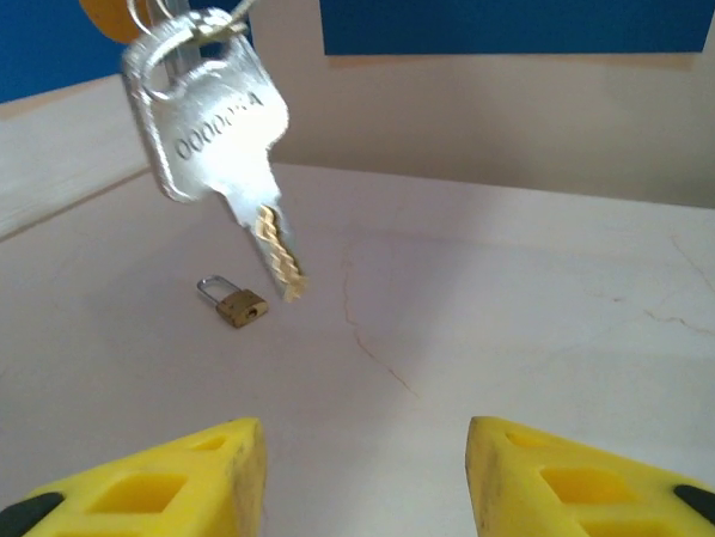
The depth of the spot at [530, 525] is 6 cm.
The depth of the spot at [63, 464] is 26 cm.
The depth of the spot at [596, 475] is 7 cm.
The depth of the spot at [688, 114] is 48 cm.
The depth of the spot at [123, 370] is 32 cm.
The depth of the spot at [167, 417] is 28 cm.
